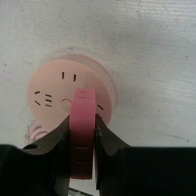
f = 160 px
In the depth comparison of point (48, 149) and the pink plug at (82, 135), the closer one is point (48, 149).
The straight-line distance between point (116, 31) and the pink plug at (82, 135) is 11.4 cm.
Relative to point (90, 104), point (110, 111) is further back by 5.7 cm.
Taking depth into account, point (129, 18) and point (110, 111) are 9.3 cm apart.
